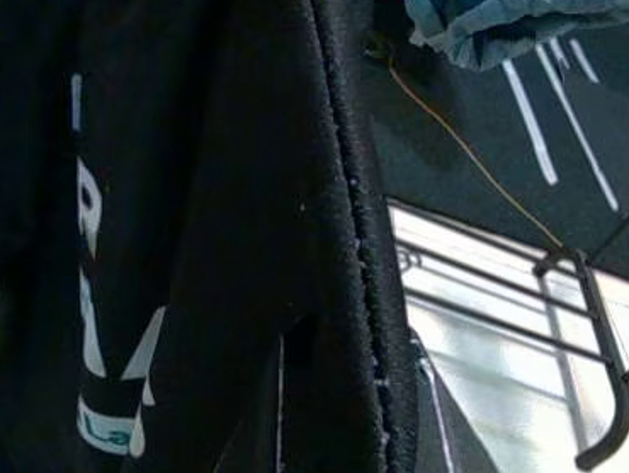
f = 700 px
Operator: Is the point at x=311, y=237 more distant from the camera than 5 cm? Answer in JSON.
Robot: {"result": true}
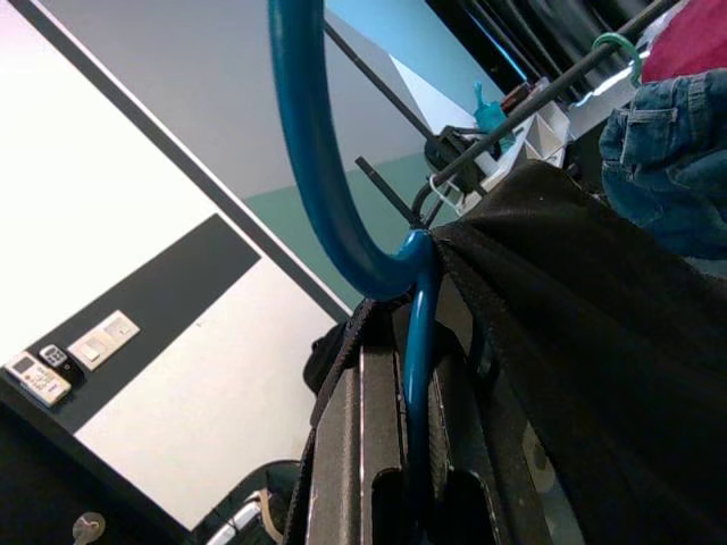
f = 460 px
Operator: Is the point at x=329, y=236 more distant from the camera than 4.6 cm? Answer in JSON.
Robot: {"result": true}
